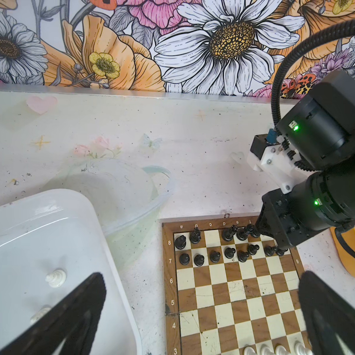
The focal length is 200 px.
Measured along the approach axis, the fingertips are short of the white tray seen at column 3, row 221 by 14.6 cm.
